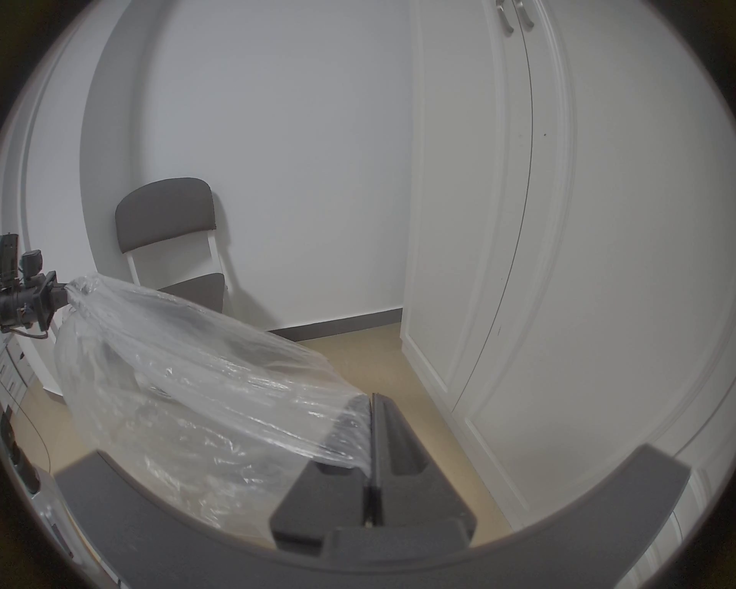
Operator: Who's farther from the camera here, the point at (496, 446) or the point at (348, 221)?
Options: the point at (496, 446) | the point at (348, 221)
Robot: the point at (348, 221)
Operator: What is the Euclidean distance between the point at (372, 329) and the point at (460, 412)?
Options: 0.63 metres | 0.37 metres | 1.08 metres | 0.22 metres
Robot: 0.63 metres
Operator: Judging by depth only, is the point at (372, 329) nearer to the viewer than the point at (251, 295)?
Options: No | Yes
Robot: No
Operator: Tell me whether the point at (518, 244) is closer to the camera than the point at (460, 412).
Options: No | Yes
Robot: Yes
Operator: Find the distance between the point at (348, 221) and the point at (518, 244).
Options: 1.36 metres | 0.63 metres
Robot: 0.63 metres
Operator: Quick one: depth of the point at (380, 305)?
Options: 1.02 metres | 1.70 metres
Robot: 1.02 metres
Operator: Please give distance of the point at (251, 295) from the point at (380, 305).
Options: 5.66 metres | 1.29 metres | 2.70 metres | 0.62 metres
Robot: 0.62 metres
